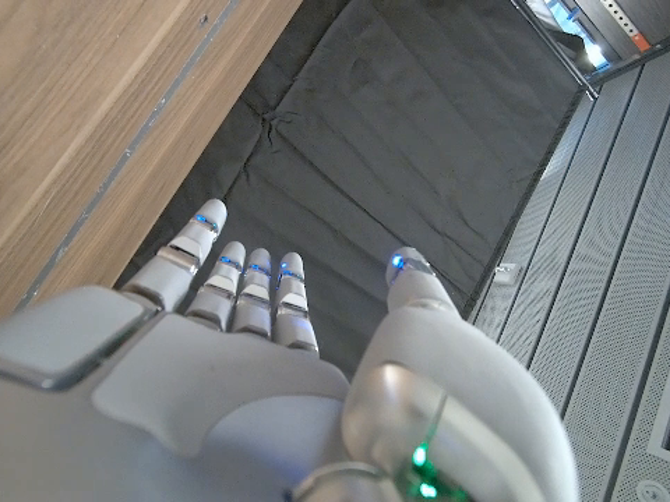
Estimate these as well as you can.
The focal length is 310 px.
Tell me if the spot at (x=623, y=378) is nearer to the camera than 100 centimetres. Answer: no
Estimate the true distance between the spot at (x=432, y=216) and the spot at (x=500, y=105). Measure in centimetres. Number only. Answer: 39.3
Range to the spot at (x=500, y=105)? Measure in centimetres. Number only. Answer: 99.1
Between the spot at (x=602, y=258) and the spot at (x=649, y=360), which is nearer the lens? Answer: spot at (x=649, y=360)
What's the distance to the spot at (x=432, y=216) from the camera position? Measure in centimetres. Number only. Answer: 91.8
Can you estimate how far the spot at (x=623, y=378) is from the spot at (x=542, y=299)? Measure in centimetres. Number only. Answer: 48.9
From the camera, how far is the spot at (x=542, y=299)? Measure in centimetres. Number only. Answer: 167.0
How far away from the viewer does the spot at (x=81, y=117) sit? Measure in centimetres. Number only. Answer: 21.5
